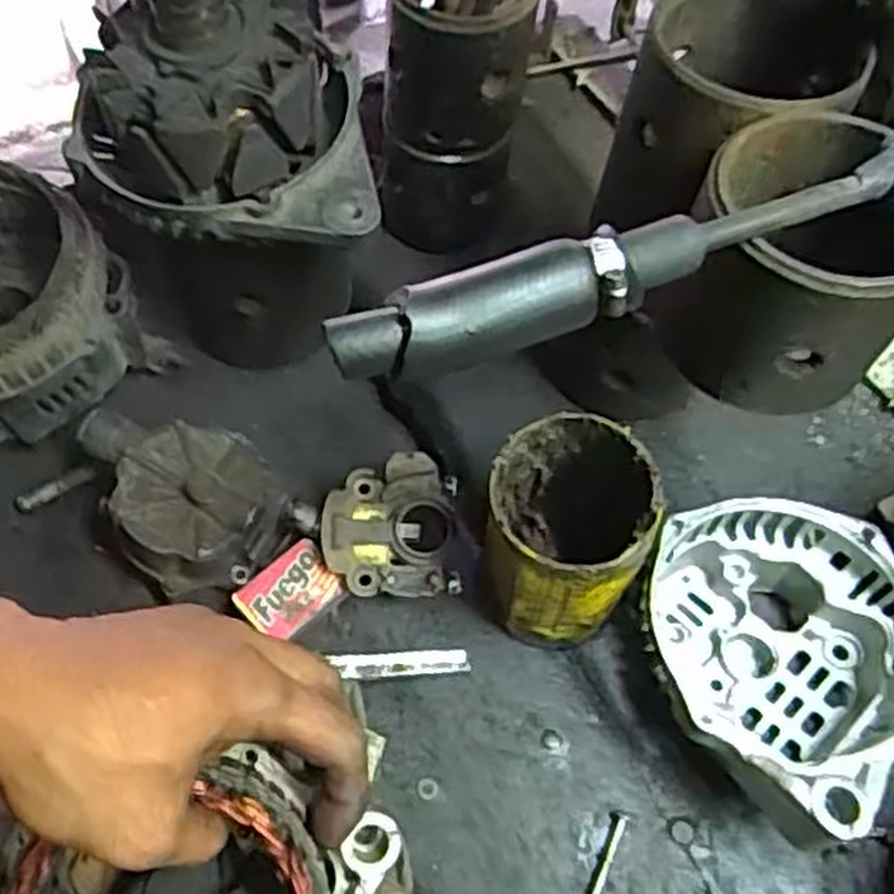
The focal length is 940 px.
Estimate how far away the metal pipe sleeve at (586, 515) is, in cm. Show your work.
Edges: (571, 412), (571, 644)
Physical size ≈ 11.3 cm
Size in pixels = 644 − 412 = 232 px
Depth = focal length × physical size ÷ size in pixels = 940 × 11.3 ÷ 232 = 45.8 cm
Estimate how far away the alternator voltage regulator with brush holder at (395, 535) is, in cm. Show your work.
Edges: (399, 452), (398, 600)
Physical size ≈ 7.9 cm
Size in pixels = √((399 − 398)² + (600 − 452)²) = 148 px
Depth = focal length × physical size ÷ size in pixels = 940 × 7.9 ÷ 148 = 50.2 cm
